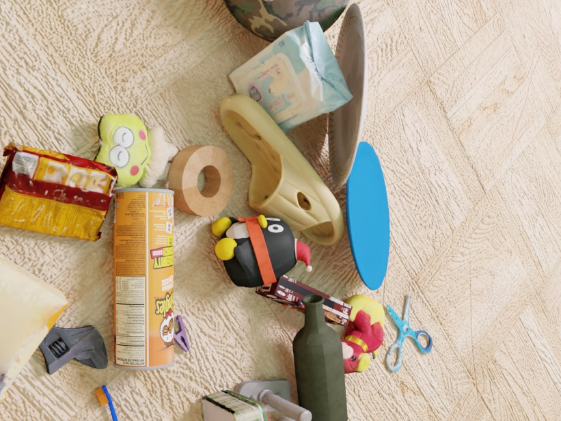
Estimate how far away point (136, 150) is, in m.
0.765
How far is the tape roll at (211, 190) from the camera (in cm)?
83.1
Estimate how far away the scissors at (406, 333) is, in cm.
107.1
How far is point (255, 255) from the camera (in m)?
0.799
